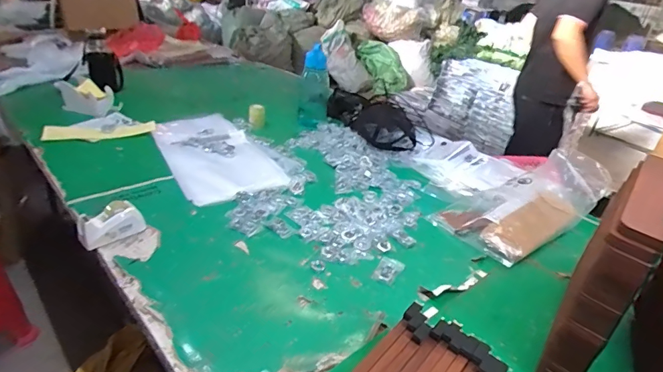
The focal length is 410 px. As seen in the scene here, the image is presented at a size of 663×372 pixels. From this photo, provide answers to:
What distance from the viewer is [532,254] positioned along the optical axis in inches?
37.18

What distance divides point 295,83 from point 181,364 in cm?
118.1

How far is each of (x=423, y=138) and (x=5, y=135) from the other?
144.9cm

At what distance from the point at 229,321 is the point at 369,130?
84.8cm

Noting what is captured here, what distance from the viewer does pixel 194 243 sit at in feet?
2.741

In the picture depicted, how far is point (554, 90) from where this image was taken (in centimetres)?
185.5

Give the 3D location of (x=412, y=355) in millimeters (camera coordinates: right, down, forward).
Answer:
(115, 241, 589)

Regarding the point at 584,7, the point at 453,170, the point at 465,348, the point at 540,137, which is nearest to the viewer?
the point at 465,348

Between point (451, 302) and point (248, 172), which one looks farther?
point (248, 172)

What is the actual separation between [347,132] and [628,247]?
3.355 ft

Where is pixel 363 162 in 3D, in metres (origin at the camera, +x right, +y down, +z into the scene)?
(0.099, -0.070, 1.264)

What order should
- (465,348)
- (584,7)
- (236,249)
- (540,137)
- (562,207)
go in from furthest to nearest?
(540,137) → (584,7) → (562,207) → (236,249) → (465,348)

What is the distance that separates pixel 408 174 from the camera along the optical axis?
124.8 centimetres

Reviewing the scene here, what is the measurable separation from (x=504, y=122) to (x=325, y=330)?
7.664 feet

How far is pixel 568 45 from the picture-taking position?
1725 mm

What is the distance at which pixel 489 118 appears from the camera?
2695 millimetres

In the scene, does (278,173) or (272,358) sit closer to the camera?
(272,358)

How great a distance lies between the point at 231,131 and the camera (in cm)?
139.2

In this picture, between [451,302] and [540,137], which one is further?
[540,137]

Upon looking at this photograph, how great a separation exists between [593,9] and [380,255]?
154.0 cm

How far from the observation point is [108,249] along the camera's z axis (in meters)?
0.803

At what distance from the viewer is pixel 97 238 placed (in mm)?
790

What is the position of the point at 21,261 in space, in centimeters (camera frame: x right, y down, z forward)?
(-113.9, 27.9, 152.5)
